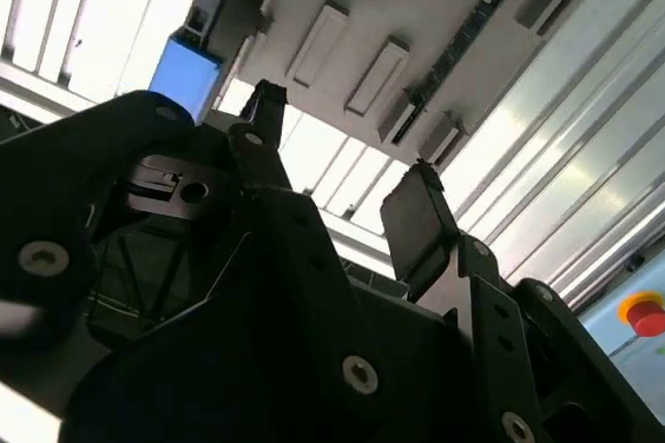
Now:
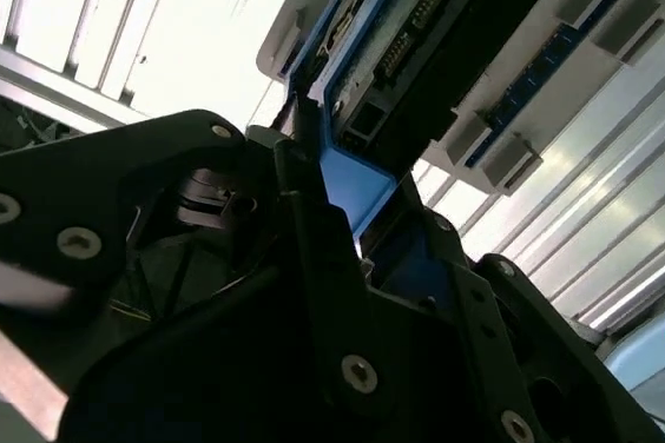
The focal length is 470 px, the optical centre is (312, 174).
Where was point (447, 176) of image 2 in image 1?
[386, 157]
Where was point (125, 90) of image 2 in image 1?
[62, 72]
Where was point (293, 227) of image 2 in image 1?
on the gripper
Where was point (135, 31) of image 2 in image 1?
[66, 13]
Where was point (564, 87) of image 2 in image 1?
[490, 64]
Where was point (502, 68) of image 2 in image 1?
[426, 45]
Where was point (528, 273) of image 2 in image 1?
hidden
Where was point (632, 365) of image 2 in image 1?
hidden
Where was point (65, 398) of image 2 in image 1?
on the gripper
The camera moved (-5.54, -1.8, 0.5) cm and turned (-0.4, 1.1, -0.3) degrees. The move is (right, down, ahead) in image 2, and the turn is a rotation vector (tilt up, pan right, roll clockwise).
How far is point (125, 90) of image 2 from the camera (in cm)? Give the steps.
In image 1: (62, 72)
Lens distortion: small
With the camera's turn undone = (62, 72) rotated by (0.4, -1.1, 0.3) degrees = (50, 66)
Parallax in x = 50 - 125 = -75 px
Pixels from centre = 50 - 312 = -262 px
Depth = (focal length * move right - pixels from centre * move ahead) / parallax = (470 * (-5.54) - (-262) * 0.5) / (-75) = (-2603.8 - (-131)) / (-75) = -2472.8 / (-75) = 33.0 cm
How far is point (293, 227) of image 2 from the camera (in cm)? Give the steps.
In image 1: it moves with the camera, so can't triangulate
Estimated depth ≈ 8.6 cm
